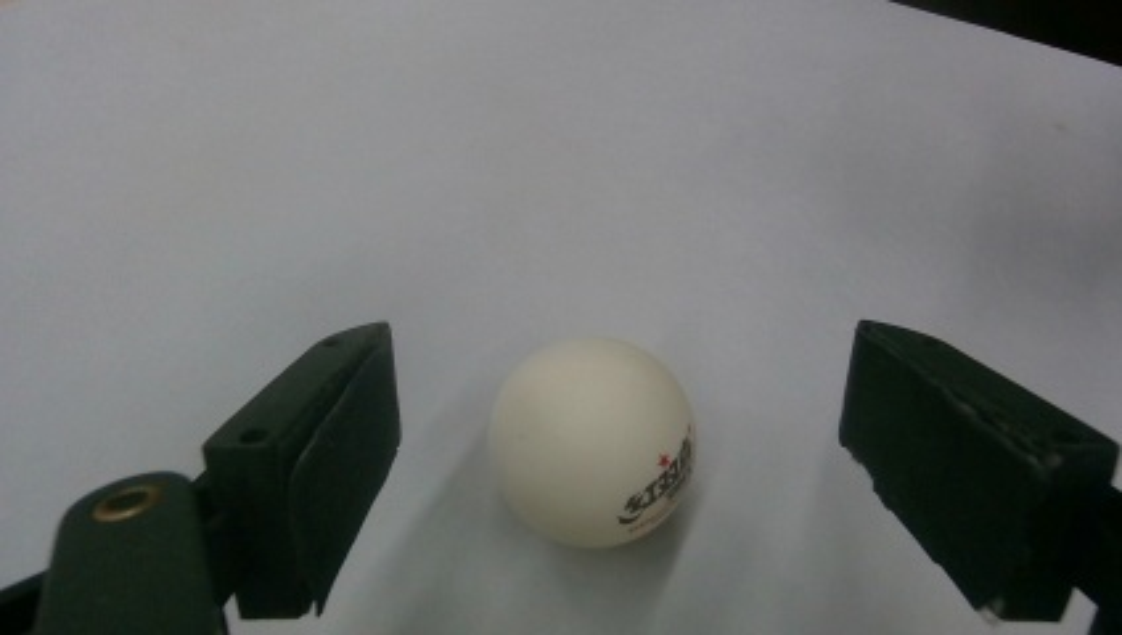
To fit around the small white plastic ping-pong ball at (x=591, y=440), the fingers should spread 1.4 inches.
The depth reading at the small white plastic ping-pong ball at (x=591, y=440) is 3.8 inches.
